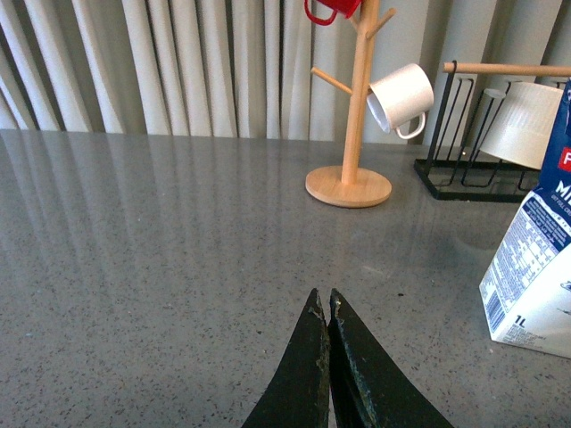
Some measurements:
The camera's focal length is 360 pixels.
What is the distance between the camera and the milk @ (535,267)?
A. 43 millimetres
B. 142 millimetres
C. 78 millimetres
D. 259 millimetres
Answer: D
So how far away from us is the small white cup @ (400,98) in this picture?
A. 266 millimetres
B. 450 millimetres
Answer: B
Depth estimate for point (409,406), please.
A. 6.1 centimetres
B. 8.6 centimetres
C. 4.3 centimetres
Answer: A
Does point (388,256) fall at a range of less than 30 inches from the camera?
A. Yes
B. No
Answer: A
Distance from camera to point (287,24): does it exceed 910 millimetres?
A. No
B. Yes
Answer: A
